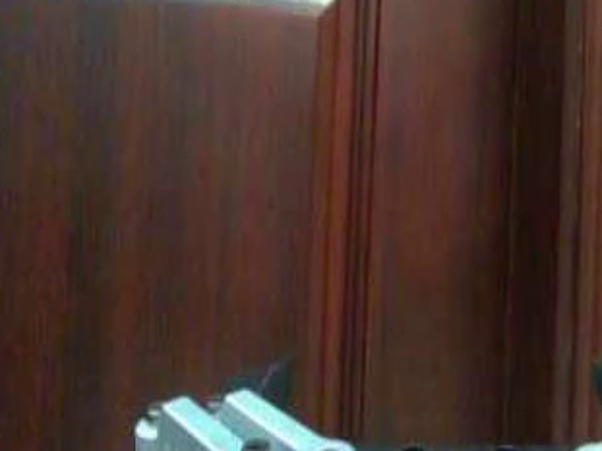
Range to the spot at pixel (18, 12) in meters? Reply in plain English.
It's roughly 0.486 m from the lens.
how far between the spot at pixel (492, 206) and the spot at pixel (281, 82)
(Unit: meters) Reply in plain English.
The distance is about 0.182 m.
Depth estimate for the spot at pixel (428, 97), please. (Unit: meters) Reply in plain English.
Looks like 0.487 m.
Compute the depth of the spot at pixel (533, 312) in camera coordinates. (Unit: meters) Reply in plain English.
About 0.439 m.
